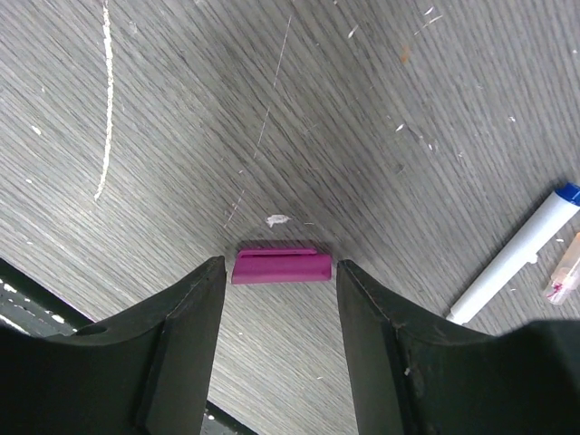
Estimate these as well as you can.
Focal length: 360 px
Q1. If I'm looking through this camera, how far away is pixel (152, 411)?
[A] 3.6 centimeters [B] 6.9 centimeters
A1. B

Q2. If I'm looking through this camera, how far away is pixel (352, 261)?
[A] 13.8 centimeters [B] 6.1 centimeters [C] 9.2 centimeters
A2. A

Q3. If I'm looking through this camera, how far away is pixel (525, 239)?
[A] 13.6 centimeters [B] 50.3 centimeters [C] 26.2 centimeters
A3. A

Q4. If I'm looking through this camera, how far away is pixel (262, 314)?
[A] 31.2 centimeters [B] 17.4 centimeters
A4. B

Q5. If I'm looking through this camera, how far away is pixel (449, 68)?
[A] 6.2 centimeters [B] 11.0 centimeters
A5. B

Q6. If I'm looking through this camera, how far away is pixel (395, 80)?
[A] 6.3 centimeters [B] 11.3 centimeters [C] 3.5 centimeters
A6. B

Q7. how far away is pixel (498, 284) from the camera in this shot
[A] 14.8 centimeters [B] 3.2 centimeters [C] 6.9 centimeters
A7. A

